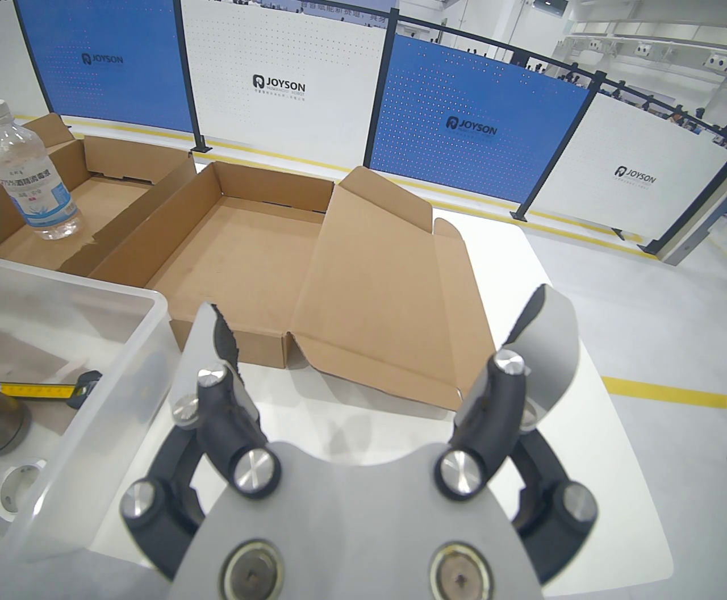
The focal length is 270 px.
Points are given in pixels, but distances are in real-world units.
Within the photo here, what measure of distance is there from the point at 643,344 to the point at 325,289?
2.123 meters

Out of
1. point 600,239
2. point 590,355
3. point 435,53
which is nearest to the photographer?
point 590,355

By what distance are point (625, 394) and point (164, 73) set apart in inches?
146.01

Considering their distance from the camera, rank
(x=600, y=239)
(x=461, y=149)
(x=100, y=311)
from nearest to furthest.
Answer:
(x=100, y=311) → (x=461, y=149) → (x=600, y=239)

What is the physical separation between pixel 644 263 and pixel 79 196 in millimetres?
3450

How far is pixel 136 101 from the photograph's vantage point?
2.164 meters

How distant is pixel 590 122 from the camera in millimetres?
1888

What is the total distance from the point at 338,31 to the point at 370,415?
2.399 meters

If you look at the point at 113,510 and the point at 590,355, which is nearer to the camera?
the point at 113,510

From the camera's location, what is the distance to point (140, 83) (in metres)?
2.061

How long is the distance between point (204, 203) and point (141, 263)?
0.530 ft

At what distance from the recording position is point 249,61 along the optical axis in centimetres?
191.6

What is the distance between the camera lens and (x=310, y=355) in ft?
0.760

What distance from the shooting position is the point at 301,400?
281mm

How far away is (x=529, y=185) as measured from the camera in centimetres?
231.2

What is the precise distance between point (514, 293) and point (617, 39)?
4.008 meters

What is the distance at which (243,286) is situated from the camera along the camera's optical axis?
0.365 m

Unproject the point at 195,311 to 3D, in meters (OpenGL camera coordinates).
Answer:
(-0.204, -0.026, -0.326)

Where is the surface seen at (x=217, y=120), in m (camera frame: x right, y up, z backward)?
(-1.241, 1.442, -2.242)

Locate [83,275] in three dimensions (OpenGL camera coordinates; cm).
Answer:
(-31.8, 1.5, -28.9)

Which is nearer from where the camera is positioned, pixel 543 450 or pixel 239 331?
pixel 543 450

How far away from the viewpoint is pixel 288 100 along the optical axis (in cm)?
208.2
